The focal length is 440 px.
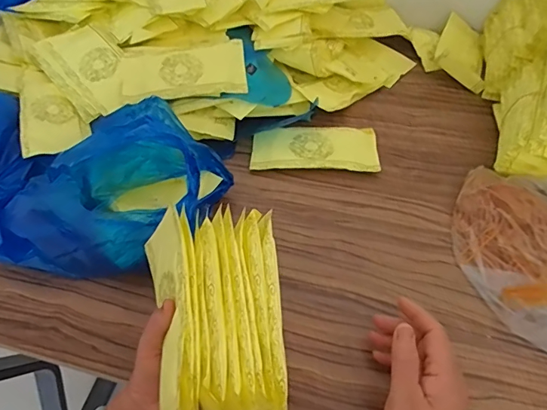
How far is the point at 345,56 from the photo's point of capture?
70.3cm

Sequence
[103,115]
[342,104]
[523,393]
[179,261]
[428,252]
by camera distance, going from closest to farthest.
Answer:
1. [179,261]
2. [523,393]
3. [428,252]
4. [103,115]
5. [342,104]

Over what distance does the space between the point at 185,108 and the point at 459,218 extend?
1.277 feet

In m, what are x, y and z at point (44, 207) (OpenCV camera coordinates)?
(-0.242, 0.003, 0.455)

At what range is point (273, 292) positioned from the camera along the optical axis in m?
0.372

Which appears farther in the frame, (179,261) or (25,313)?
(25,313)

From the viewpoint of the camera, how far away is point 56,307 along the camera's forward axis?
476 mm

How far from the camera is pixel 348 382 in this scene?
42.5 centimetres

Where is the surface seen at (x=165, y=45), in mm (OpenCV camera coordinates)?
(-164, -243, 660)

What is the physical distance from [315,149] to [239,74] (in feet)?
0.500

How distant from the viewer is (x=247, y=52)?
2.119 ft

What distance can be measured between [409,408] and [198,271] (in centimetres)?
20.0

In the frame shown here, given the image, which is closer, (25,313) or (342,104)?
(25,313)

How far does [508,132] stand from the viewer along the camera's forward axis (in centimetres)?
57.5

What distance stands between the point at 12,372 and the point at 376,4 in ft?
2.925

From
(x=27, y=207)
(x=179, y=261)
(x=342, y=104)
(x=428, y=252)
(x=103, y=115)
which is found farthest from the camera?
(x=342, y=104)

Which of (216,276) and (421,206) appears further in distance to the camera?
(421,206)

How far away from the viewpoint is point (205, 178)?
0.538 meters

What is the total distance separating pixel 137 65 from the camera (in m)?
0.626

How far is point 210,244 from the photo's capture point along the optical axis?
1.232ft

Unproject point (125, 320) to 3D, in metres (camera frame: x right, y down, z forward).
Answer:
(-0.159, 0.125, 0.466)

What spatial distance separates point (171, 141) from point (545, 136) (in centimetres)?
41.7

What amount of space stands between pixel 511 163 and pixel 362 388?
1.097ft
